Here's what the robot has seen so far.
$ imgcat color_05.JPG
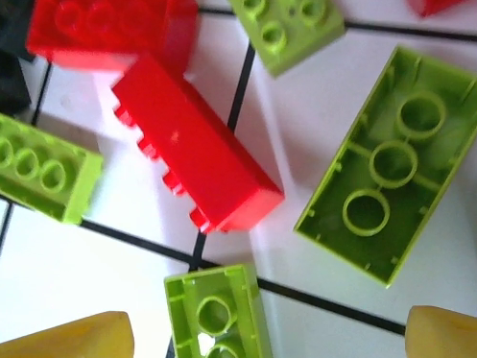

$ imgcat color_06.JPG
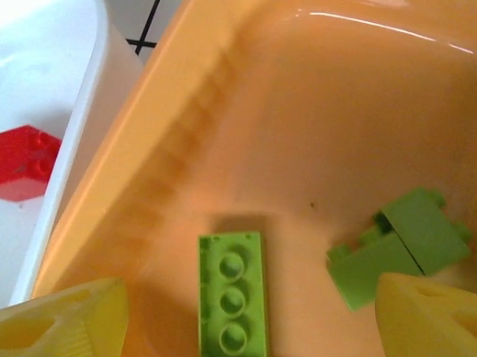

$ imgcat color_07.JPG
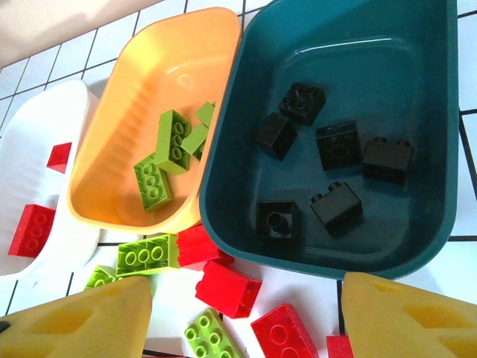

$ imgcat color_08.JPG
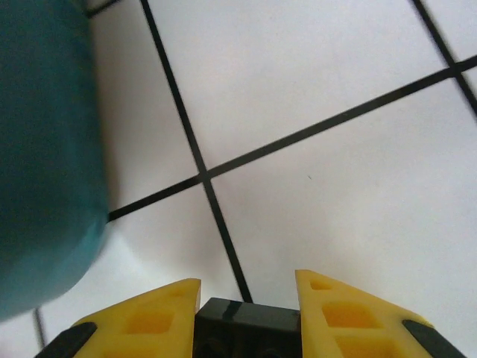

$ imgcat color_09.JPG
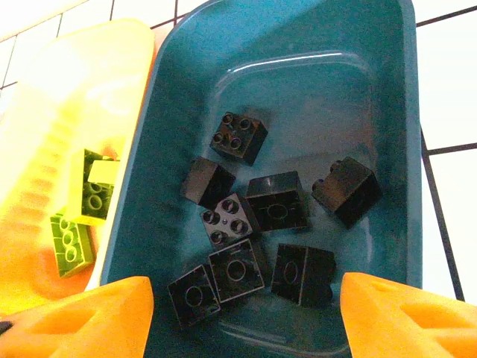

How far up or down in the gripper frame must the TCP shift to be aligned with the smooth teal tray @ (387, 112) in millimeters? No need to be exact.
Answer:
Estimate: 29 mm up.
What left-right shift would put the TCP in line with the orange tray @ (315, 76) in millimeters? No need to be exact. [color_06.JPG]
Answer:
Estimate: 39 mm to the right.
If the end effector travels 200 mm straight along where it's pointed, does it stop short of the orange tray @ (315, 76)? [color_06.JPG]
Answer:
no
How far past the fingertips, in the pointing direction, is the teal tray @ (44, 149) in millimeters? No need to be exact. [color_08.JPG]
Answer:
20 mm or so.
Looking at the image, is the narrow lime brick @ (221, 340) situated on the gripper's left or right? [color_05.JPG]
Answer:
Going by the photo, left.
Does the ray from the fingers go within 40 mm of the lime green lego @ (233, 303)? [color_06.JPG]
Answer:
no
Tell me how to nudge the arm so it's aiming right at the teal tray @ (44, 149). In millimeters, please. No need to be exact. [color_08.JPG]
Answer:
64 mm to the left and 40 mm up.
